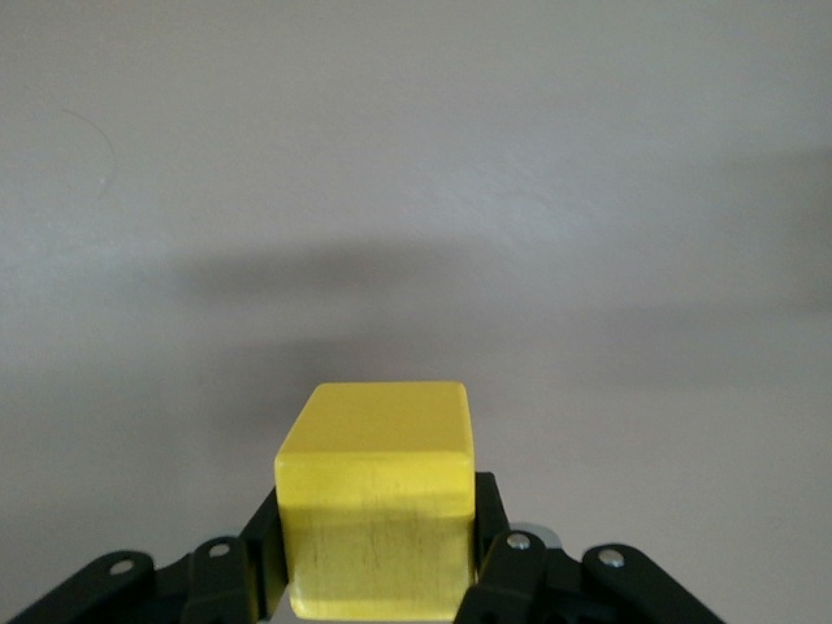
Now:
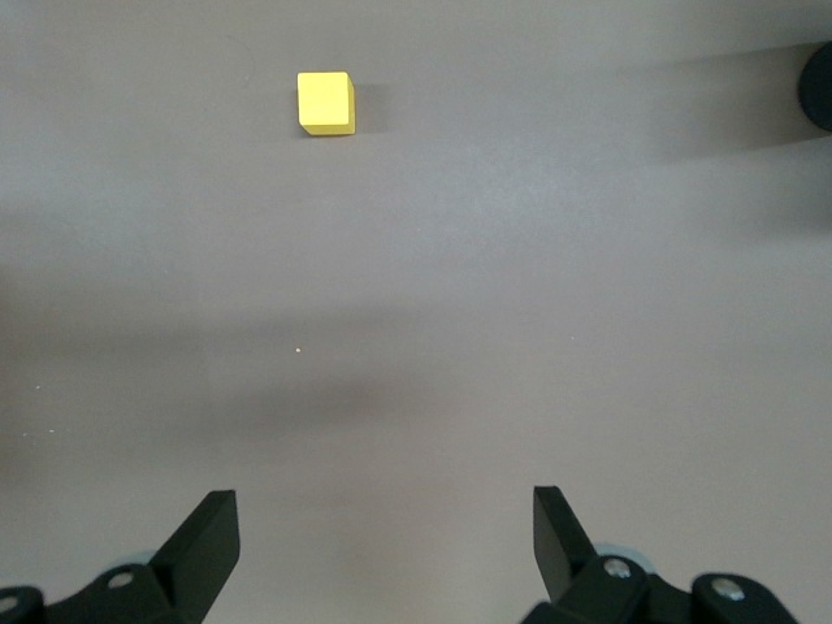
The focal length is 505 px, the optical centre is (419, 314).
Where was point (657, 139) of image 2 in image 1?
[788, 278]
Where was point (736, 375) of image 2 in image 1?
out of view
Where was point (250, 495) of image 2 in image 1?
out of view
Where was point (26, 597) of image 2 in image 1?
on the gripper
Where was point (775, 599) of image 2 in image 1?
on the gripper
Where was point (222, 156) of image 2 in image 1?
[68, 306]
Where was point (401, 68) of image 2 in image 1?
[358, 162]
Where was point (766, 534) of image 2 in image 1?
out of view
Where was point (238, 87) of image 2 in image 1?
[87, 195]
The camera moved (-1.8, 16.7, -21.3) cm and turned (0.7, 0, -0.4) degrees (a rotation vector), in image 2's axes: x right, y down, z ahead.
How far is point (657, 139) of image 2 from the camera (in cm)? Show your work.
Match in image 1: (788, 278)
Lens distortion: small
With the camera's turn undone = (788, 278) rotated by (-0.7, 0, 0.4) degrees = (788, 287)
Disparity in y = 287 - 139 = 148 px
Pixels from centre = 287 - 314 = -27 px
Depth = (focal length · move down - pixels from centre · move ahead) / disparity = (505 · 16.7 - (-27) · (-21.3)) / 148 = (8433.5 - 575.1) / 148 = 7858.4 / 148 = 53.1 cm
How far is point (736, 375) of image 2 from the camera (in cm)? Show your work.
Match in image 1: out of view, so can't triangulate
Depth ≈ 56.1 cm
